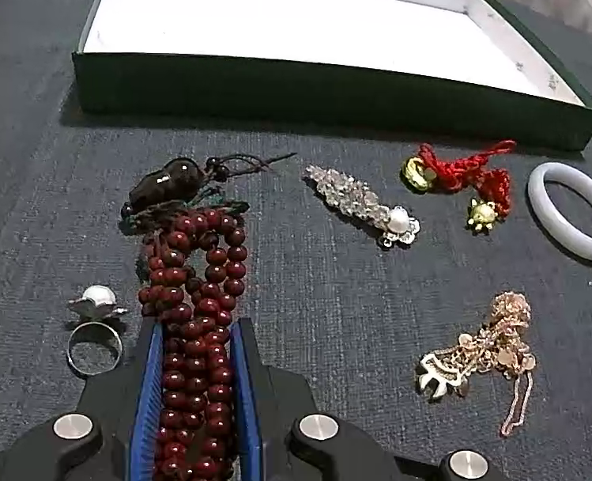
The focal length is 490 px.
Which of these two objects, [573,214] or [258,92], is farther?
[573,214]

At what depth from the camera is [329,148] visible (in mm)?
237

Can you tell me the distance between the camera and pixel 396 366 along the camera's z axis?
0.17 metres

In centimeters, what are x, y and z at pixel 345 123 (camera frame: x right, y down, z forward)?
(2.7, -6.1, 25.3)

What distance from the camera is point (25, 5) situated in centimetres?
28.8

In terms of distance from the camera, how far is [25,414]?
0.12 meters

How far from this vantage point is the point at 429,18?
39.0 centimetres

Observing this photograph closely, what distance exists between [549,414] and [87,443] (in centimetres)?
16.9

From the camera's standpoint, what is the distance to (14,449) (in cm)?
6.4

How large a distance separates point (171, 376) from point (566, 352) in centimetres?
16.8

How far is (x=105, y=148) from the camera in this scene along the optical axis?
0.21 metres

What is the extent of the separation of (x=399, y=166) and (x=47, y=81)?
0.635 ft

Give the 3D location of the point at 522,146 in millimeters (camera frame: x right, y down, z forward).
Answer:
(146, -56, 283)

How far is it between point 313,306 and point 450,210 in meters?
0.09

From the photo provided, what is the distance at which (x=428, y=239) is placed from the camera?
0.691 feet

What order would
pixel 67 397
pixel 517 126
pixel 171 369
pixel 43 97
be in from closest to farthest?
pixel 171 369 < pixel 67 397 < pixel 43 97 < pixel 517 126

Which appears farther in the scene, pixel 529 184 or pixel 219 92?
pixel 529 184
